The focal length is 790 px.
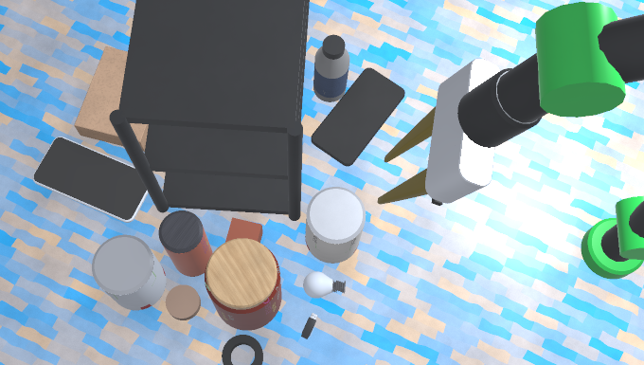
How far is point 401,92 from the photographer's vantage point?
115.6 cm

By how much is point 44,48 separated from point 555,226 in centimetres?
78.0

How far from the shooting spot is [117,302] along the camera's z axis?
1.021 meters

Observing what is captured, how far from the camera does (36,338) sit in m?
1.030

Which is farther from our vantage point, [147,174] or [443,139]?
[147,174]

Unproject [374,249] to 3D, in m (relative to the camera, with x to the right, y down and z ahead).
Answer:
(0.072, 0.092, 1.085)

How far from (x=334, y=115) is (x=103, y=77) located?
33.1cm

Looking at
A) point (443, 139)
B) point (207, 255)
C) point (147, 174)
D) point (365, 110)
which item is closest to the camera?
point (443, 139)

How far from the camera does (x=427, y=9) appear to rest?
3.982 ft

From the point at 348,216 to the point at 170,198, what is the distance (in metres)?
0.261

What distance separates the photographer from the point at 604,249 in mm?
1053

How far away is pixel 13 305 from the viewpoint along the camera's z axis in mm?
1043

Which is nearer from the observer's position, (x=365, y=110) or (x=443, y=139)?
(x=443, y=139)

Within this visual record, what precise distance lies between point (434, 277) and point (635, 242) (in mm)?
261

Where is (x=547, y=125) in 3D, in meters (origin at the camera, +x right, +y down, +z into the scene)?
(0.329, -0.083, 1.155)

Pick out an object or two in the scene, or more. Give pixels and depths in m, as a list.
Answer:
- cap (183, 302): 1.036 m
- can (129, 272): 0.952 m

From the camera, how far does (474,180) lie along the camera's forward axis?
675 mm

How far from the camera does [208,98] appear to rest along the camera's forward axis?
2.690 ft
